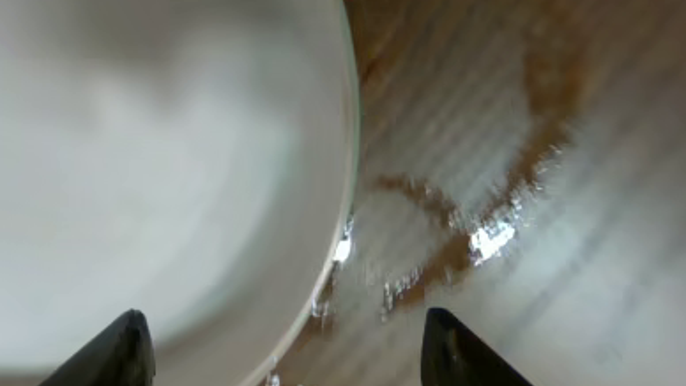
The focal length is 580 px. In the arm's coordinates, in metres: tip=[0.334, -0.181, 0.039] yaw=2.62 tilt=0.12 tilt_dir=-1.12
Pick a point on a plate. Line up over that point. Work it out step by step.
Plate: at (38, 78)
Where the gripper would land: (297, 224)
Offset right in the picture: about -0.060 m
Offset up in the picture: about 0.035 m
Picture right, in the arm's axes = (cos(yaw), sin(yaw)) = (cos(2.62), sin(2.62)) = (-0.867, 0.498)
Picture up, in the arm's axes = (-sin(yaw), cos(yaw)) = (-0.498, -0.867)
Move = offset right * picture right + offset up * picture up = -0.060 * (-0.867, 0.498) + 0.035 * (-0.498, -0.867) = (0.035, -0.060) m
New position = tip + move = (0.334, -0.181) + (0.035, -0.060) = (0.369, -0.241) m
Distance to move = sqrt(0.035^2 + (-0.060)^2) = 0.069 m
Lined up to begin with (within 0.02 m)? 0.069 >= 0.02, so no
